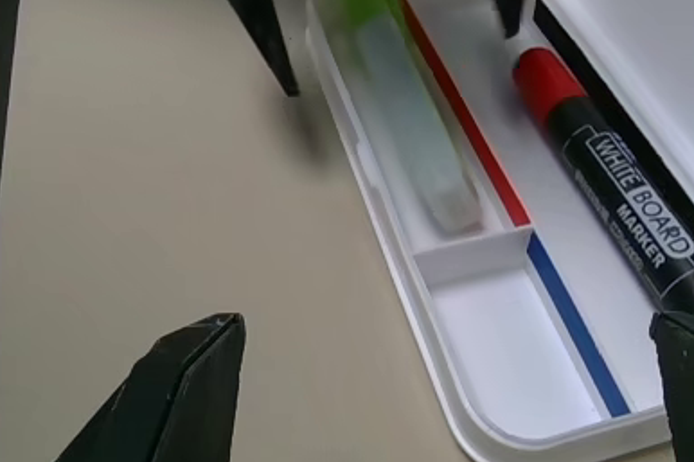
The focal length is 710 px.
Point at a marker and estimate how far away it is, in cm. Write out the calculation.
Pixel: (682, 279)
Edge pixels: (602, 221), (651, 183)
Size in the image = √((651 − 602)² + (221 − 183)²) = 62 px
True size ≈ 1.7 cm
Distance = focal length × true size ÷ size in the image = 710 × 1.7 ÷ 62 = 19.5 cm
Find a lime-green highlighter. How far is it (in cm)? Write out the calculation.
Pixel: (414, 123)
Edge pixels: (381, 111), (428, 92)
Size in the image = √((428 − 381)² + (111 − 92)²) = 51 px
True size ≈ 1.6 cm
Distance = focal length × true size ÷ size in the image = 710 × 1.6 ÷ 51 = 22.3 cm
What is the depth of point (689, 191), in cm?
20.1
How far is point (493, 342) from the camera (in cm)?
18.4
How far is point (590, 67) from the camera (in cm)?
23.4
